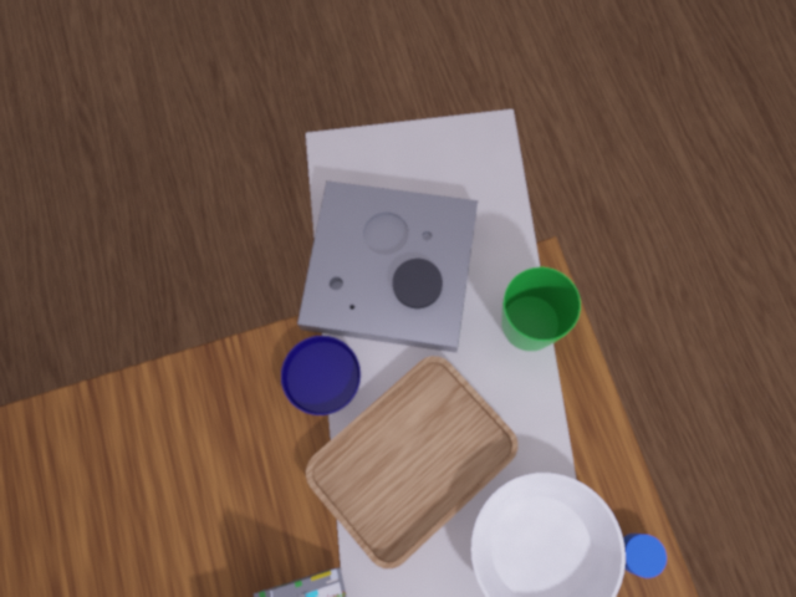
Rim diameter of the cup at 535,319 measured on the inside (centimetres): 6
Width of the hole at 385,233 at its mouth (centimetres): 4
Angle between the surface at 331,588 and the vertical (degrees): 38
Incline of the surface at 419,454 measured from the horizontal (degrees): 0
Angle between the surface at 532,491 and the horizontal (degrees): 63
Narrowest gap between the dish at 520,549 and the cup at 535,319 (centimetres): 10
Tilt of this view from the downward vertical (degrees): 16
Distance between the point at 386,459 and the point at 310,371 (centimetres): 10
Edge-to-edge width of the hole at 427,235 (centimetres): 1
